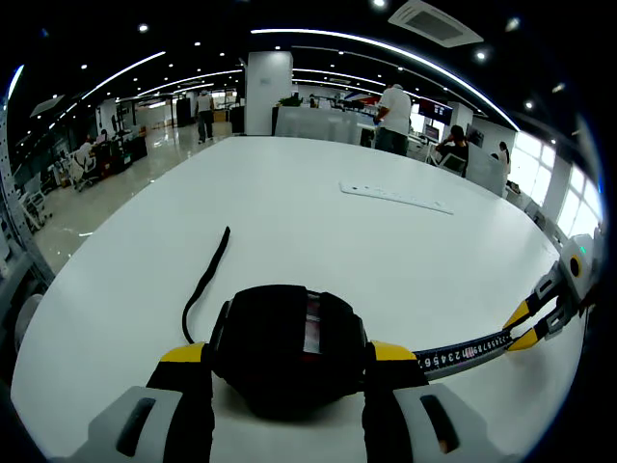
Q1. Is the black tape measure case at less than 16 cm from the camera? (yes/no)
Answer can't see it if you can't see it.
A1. Yes

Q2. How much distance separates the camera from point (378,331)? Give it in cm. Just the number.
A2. 16.0

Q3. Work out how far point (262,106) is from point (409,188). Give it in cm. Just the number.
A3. 539.8

